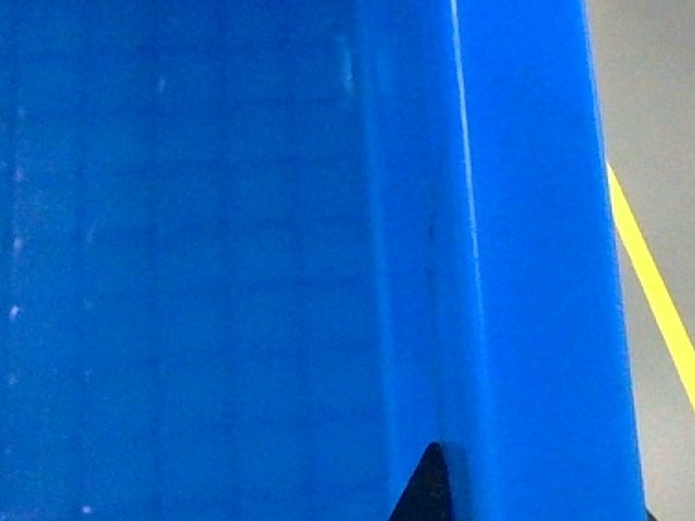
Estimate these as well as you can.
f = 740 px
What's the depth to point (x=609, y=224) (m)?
Somewhere near 0.070 metres.
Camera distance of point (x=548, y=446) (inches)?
About 2.6 inches.
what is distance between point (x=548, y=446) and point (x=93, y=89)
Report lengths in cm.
They're about 21.8 centimetres apart.
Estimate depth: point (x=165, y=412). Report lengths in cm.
21.5 centimetres.
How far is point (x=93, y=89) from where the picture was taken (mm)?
Estimated at 248 millimetres.
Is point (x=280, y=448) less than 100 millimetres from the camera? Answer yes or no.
no
